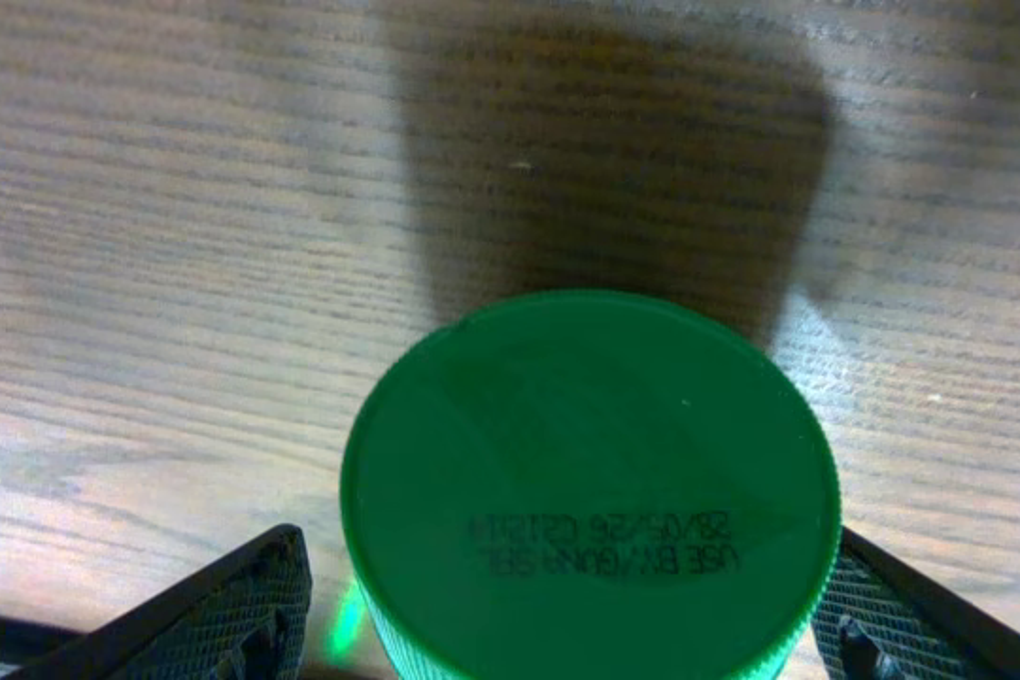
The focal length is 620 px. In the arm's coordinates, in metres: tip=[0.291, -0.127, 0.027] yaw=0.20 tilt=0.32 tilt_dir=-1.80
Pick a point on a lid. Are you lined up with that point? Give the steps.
Lid: pixel (590, 488)
Spot straight below the gripper: (577, 377)
Offset right in the image ≈ 0.005 m
Offset up in the image ≈ 0.025 m, after correcting for the viewing angle (in raw pixels, the point is below the landing spot)
Image right, in the arm's axes = (cos(yaw), sin(yaw)) = (cos(0.20), sin(0.20)) = (0.980, 0.199)
Image up, in the arm's axes = (-sin(yaw), cos(yaw)) = (-0.199, 0.980)
Move = offset right × image right + offset up × image up = 0.005 × (0.980, 0.199) + 0.025 × (-0.199, 0.980) = (0.000, 0.025) m
New position = tip + move = (0.291, -0.127) + (0.000, 0.025) = (0.291, -0.102) m
Length of the move = √(0.000² + 0.025²) = 0.025 m
Lined up (within 0.02 m)? 0.025 ≥ 0.02, so no
